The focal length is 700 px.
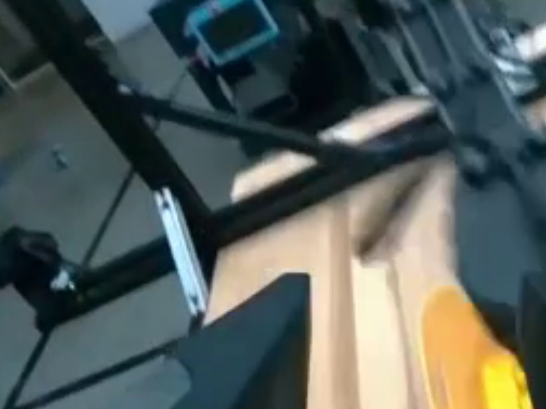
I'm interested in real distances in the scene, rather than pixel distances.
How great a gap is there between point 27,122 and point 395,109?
4.715m

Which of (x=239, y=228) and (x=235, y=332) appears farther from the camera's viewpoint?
(x=239, y=228)

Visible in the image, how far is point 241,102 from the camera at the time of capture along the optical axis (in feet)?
9.706

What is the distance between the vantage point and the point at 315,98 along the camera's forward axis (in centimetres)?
307.0

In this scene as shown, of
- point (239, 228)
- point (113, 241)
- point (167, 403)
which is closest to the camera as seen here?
point (167, 403)

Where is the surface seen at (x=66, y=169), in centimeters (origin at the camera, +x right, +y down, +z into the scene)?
(-129.7, -22.6, 461.4)

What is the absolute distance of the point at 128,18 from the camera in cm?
552.4

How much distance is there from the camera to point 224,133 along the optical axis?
811mm

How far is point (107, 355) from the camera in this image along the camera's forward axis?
8.636 ft

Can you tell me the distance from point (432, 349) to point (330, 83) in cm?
270.9

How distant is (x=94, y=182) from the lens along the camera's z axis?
410.3 centimetres

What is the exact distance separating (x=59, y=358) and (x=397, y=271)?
2411 mm

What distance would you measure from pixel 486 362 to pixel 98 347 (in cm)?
239.6

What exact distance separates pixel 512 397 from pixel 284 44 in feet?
8.679

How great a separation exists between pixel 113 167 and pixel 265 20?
5.784ft

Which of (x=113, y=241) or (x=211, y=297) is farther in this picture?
(x=113, y=241)

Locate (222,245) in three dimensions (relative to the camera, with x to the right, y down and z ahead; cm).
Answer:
(-6.1, 5.1, 89.5)

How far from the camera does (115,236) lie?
11.028 feet

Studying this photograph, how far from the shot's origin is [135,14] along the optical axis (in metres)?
5.495

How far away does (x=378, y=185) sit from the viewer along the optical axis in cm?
80.8

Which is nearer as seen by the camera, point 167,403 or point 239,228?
point 167,403

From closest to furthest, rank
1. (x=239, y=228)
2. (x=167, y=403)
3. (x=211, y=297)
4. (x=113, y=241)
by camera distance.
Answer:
1. (x=167, y=403)
2. (x=211, y=297)
3. (x=239, y=228)
4. (x=113, y=241)

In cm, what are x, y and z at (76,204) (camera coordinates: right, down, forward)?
(-105.3, -0.5, 395.6)
